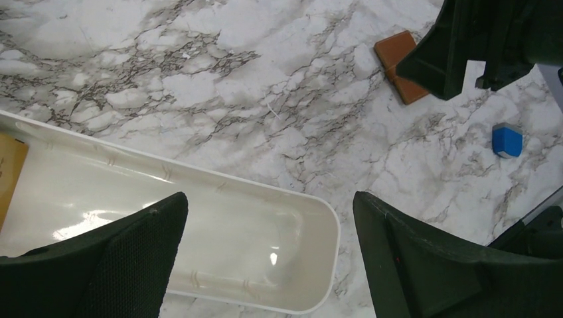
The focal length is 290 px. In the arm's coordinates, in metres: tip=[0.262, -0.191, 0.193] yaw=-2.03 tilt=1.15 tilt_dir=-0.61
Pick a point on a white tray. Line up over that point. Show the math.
White tray: pixel (259, 248)
Spot straight below the gripper: (224, 218)
Offset right in the image ≈ 0.041 m
Offset up in the image ≈ -0.032 m
Image right, in the arm's axes = (cos(yaw), sin(yaw)) = (cos(-2.03), sin(-2.03)) = (-0.443, -0.896)
Image up, in the arm's axes = (-sin(yaw), cos(yaw)) = (0.896, -0.443)
Move = offset right × image right + offset up × image up = 0.041 × (-0.443, -0.896) + (-0.032) × (0.896, -0.443) = (-0.047, -0.023) m
New position = tip + move = (0.262, -0.191) + (-0.047, -0.023) = (0.215, -0.214) m
Length of the move = √((-0.047)² + (-0.023)²) = 0.052 m
Lined up to begin with (within 0.02 m)? 0.052 ≥ 0.02, so no
